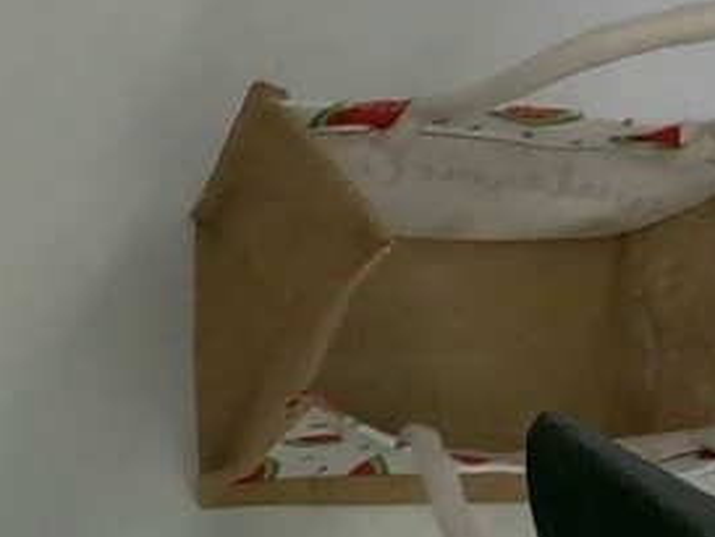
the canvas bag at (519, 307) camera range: 506 millimetres
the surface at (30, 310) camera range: 445 millimetres
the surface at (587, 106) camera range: 557 millimetres
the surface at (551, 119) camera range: 366 millimetres
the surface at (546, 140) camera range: 383 millimetres
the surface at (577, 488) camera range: 133 millimetres
